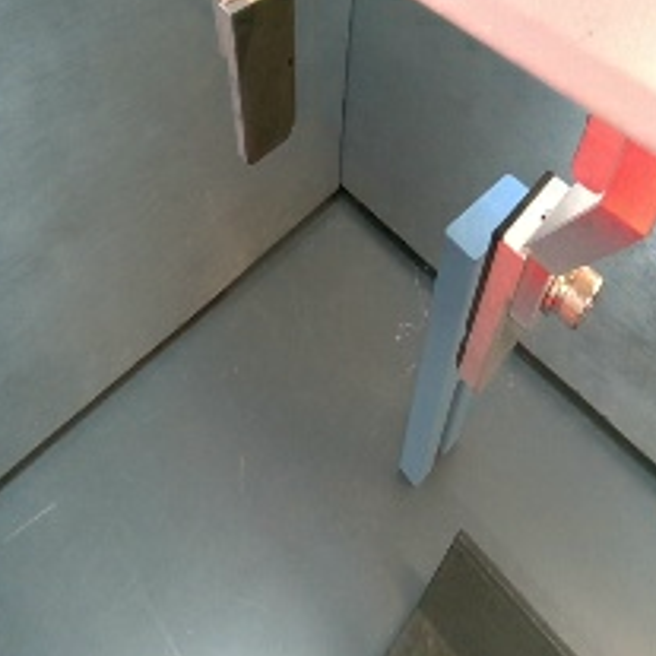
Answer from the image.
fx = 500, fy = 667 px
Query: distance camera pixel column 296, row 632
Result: 261 millimetres
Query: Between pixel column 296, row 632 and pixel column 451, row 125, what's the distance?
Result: 275 millimetres
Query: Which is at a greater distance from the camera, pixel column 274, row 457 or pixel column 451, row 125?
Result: pixel column 451, row 125
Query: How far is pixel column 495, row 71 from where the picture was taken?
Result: 345 millimetres
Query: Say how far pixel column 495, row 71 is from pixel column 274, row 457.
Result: 249 millimetres
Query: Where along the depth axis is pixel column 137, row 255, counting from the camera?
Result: 329 millimetres
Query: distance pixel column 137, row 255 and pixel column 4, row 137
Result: 88 millimetres
